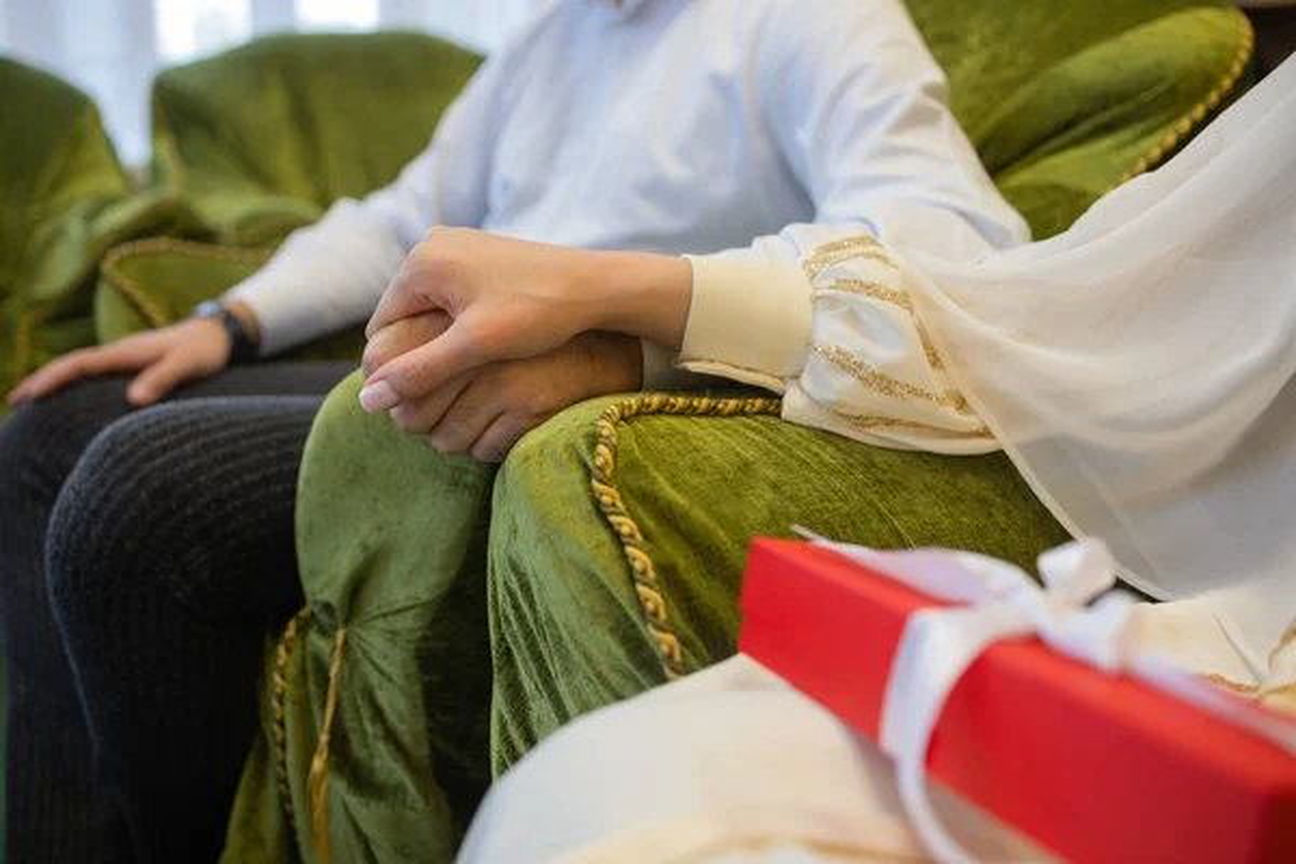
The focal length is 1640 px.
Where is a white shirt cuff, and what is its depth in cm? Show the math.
Position in the image: (748, 322)
Edges: (690, 258), (798, 374)
Apparent span = √((798 - 690)² + (374 - 258)²) = 158 px
Physical span ≈ 9.8 cm
Depth = focal length · physical span / apparent span = 1640 · 9.8 / 158 = 101.7 cm
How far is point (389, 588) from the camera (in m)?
1.058
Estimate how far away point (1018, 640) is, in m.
0.681
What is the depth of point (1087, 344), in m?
0.974
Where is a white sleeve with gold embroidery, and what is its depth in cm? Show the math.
Position in the image: (832, 346)
Edges: (694, 273), (996, 446)
Apparent span = √((996 - 694)² + (446 - 273)²) = 348 px
Physical span ≈ 21.1 cm
Depth = focal length · physical span / apparent span = 1640 · 21.1 / 348 = 99.4 cm
